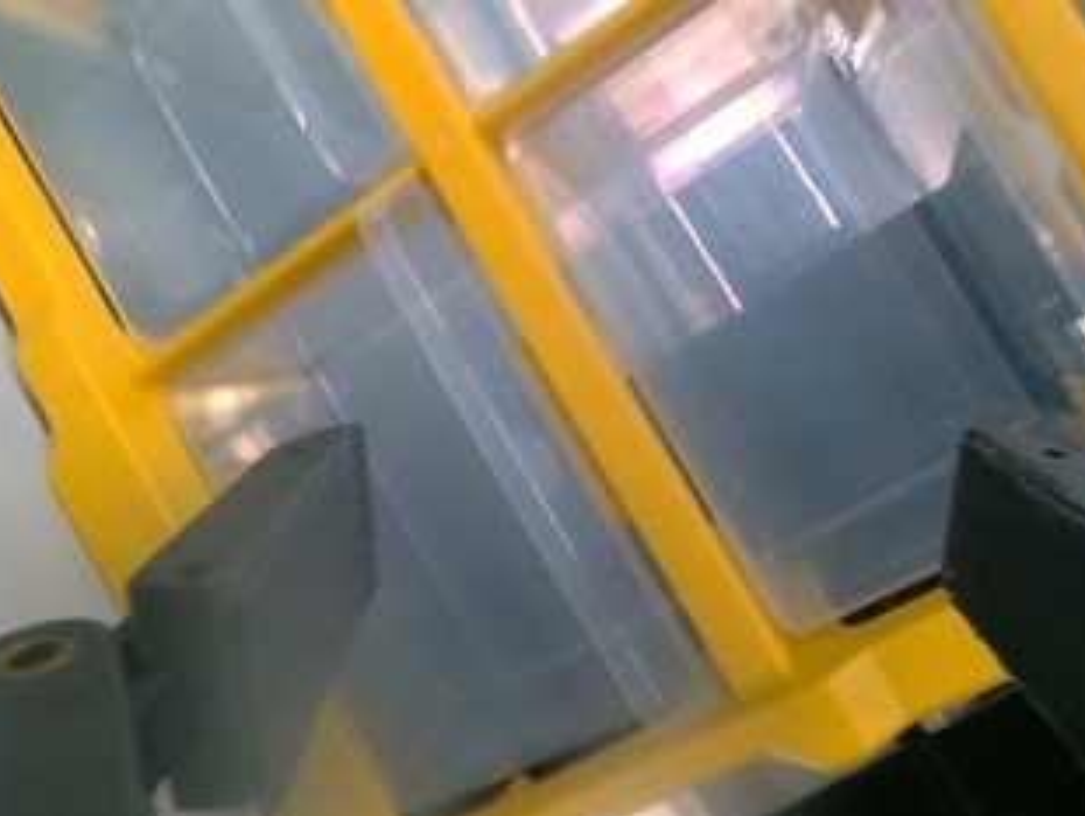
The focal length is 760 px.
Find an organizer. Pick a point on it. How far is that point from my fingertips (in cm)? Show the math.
Where the fingertips would meet: at (650, 463), depth ≈ 11.2 cm
Organizer: at (862, 288), depth ≈ 14.2 cm
Ahead = object depth − fingertip depth = 14.2 − 11.2 = 3.0 cm
Right of the fingertips ≈ 4.2 cm
Down from the fingertips ≈ -3.1 cm
Distance = √(ahead² + right² + down²) = √(3.0² + 4.2² + (-3.1)²) = 6.0 cm
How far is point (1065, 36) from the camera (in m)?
0.119
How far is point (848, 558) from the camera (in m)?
0.144
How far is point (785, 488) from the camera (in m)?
0.147
